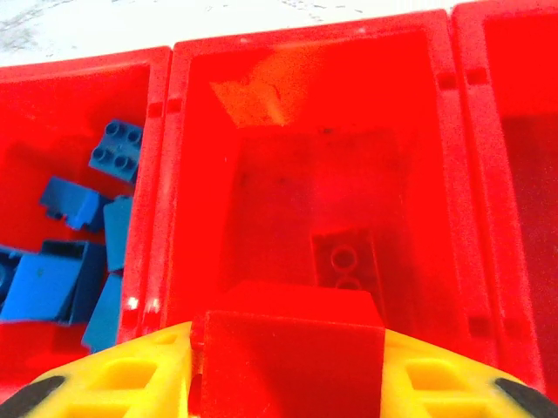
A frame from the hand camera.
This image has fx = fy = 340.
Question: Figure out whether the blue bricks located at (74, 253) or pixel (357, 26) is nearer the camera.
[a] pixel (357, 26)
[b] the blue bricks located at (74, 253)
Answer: [a]

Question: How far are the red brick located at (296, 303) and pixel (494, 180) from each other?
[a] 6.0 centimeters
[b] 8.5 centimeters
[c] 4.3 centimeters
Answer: [b]

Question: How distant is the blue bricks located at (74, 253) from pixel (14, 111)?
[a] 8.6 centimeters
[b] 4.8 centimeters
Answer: [a]

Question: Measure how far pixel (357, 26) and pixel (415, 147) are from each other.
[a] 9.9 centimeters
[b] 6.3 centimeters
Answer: [b]

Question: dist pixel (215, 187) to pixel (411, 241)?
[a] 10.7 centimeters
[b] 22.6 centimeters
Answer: [a]

